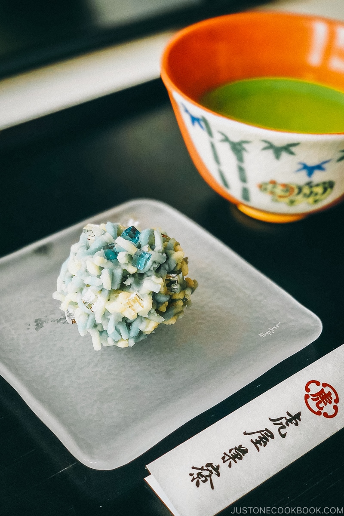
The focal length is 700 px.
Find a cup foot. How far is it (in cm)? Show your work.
Location: (269, 215)
Opposite edges: (238, 208), (304, 217)
Size in pixels = √((304 - 238)² + (217 - 208)²) = 67 px
Physical size ≈ 4.1 cm
Depth = focal length × physical size / size in pixels = 700 × 4.1 / 67 = 42.8 cm
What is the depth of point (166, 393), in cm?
34.5
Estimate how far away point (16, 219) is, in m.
0.45
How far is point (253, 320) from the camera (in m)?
0.38
